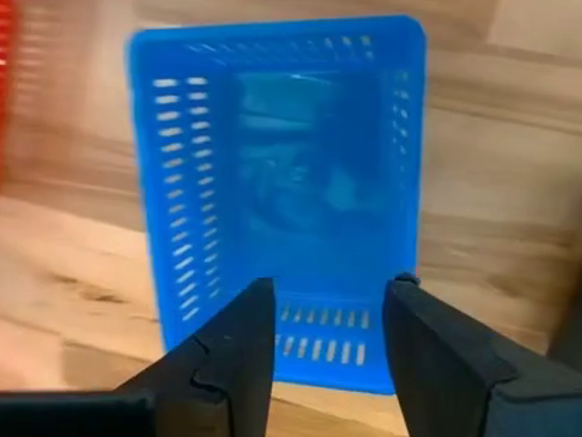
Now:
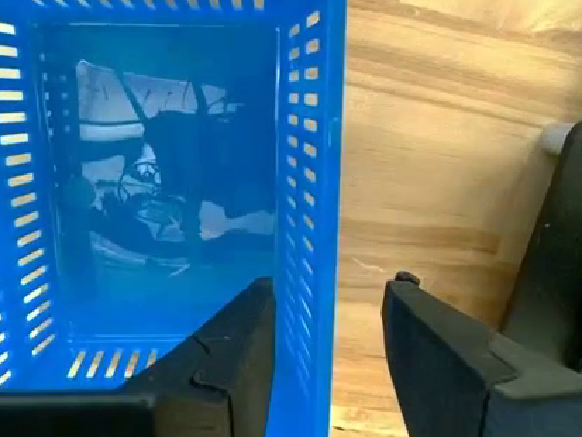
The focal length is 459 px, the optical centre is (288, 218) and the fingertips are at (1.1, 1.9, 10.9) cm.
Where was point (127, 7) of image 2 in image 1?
[278, 63]
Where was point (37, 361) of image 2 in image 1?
[211, 303]
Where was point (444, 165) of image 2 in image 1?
[525, 173]
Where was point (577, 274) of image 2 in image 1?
out of view
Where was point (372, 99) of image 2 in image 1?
[463, 121]
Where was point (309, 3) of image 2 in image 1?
[402, 65]
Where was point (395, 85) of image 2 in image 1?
[482, 109]
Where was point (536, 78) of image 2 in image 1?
out of view
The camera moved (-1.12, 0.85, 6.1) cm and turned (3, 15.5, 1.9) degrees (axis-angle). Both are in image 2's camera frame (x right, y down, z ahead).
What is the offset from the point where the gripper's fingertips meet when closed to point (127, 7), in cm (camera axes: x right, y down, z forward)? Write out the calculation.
In image 1: (278, 63)
Lens distortion: small
Corrected for the turn = (278, 63) rotated by (-3, -15.5, -1.9) degrees = (146, 86)
Shift in y = 86 − 7 = 79 px
Pixels from centre = 86 − 218 = -132 px
Depth = (focal length × move down − pixels from centre × move ahead) ÷ shift = (459 × 0.85 − (-132) × 6.1) ÷ 79 = (390.15 − (-805.2)) ÷ 79 = 1195.35 ÷ 79 = 15.1 cm
Right of the camera = (x − centre x) × depth ÷ focal length = (127 − 288) × 15.1 ÷ 459 = -5.3 cm
Down from the camera = (y − centre y) × depth ÷ focal length = (7 − 218) × 15.1 ÷ 459 = -6.9 cm
From the fingertips = (right, down, depth) − fingertips = (-5.3, -6.9, 15.1) − (1.1, 1.9, 10.9) = (-6.4, -8.8, 4.2) cm
Between the fingers? no
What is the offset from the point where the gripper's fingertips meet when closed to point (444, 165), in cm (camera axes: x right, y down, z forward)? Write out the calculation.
In image 1: (525, 173)
Lens distortion: small
Corrected for the turn = (525, 173) rotated by (-3, -15.5, -1.9) degrees = (382, 195)
Shift in x = 382 − 444 = -62 px
Pixels from centre = 382 − 288 = 94 px
Depth = (focal length × move right − pixels from centre × move ahead) ÷ shift = (459 × (-1.12) − 94 × 6.1) ÷ (-62) = (-514.08 − 573.4) ÷ (-62) = -1087.48 ÷ (-62) = 17.5 cm
Right of the camera = (x − centre x) × depth ÷ focal length = (444 − 288) × 17.5 ÷ 459 = 5.9 cm
Down from the camera = (y − centre y) × depth ÷ focal length = (165 − 218) × 17.5 ÷ 459 = -2.0 cm
From the fingertips = (right, down, depth) − fingertips = (5.9, -2.0, 17.5) − (1.1, 1.9, 10.9) = (4.8, -3.9, 6.6) cm
Between the fingers? no
